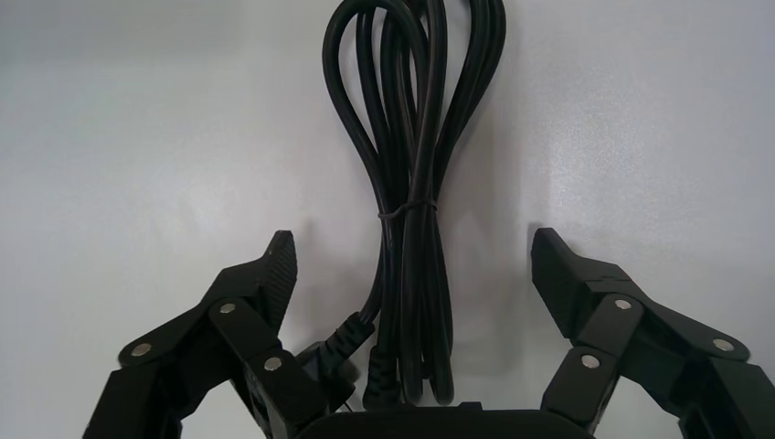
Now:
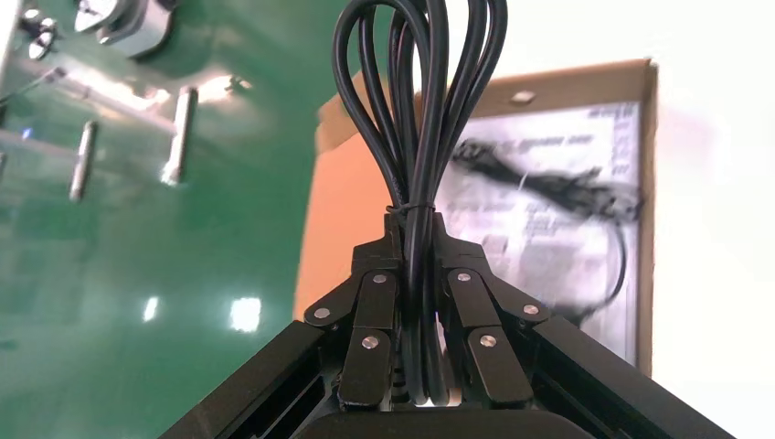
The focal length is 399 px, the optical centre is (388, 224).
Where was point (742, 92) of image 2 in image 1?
out of view
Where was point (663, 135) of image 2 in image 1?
out of view
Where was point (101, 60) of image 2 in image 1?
out of view
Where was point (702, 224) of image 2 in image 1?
out of view
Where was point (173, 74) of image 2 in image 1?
out of view
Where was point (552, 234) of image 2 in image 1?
out of view
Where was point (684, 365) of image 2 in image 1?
out of view
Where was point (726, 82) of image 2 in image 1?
out of view
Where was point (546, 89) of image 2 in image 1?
out of view
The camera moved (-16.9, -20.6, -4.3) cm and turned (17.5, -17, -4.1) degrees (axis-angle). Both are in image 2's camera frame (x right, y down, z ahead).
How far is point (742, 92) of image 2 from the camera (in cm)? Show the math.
In image 1: out of view, so can't triangulate
Depth by eye ≈ 29.1 cm
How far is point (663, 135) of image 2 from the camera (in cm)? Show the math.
In image 1: out of view, so can't triangulate
Depth by eye ≈ 30.5 cm
